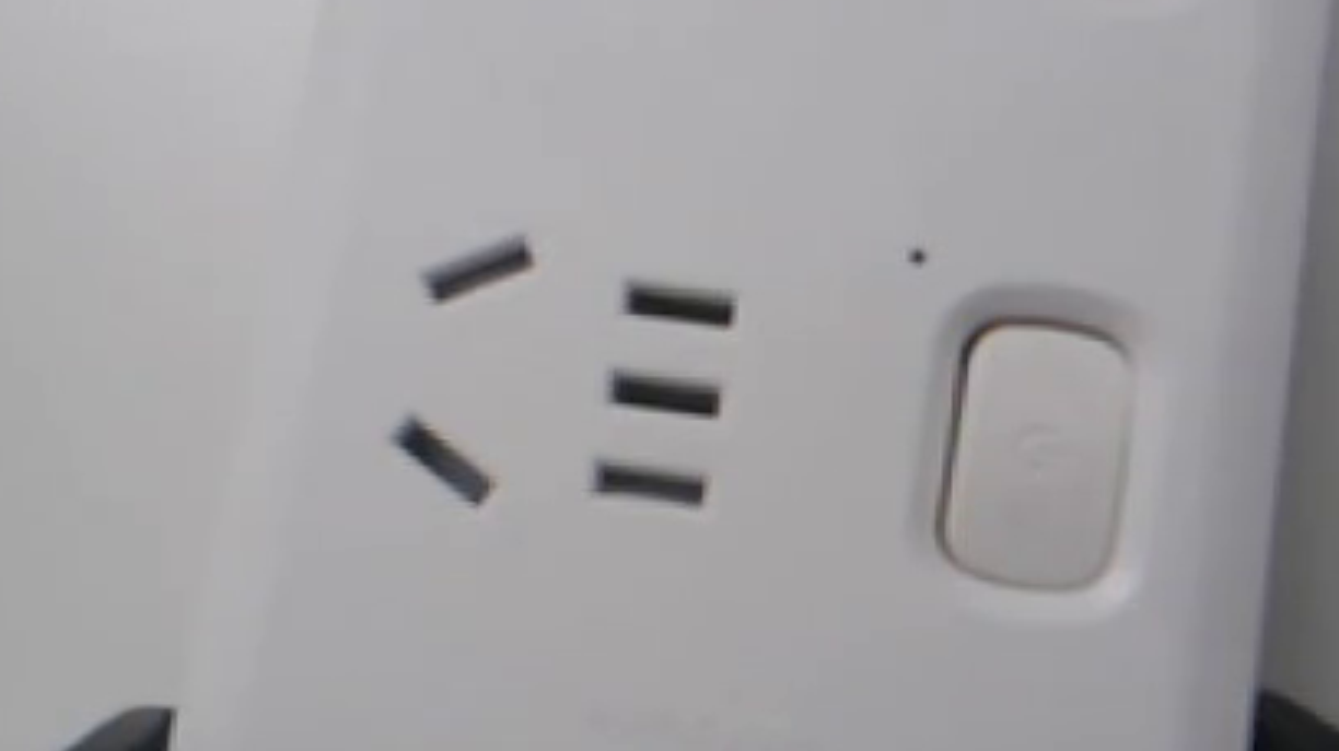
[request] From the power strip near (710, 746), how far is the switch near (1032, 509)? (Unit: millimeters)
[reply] 25
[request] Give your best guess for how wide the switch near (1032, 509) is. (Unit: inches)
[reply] 0.4
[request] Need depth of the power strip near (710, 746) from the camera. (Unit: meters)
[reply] 0.101
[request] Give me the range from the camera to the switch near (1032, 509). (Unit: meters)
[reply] 0.103
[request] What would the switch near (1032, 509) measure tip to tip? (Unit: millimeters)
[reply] 17
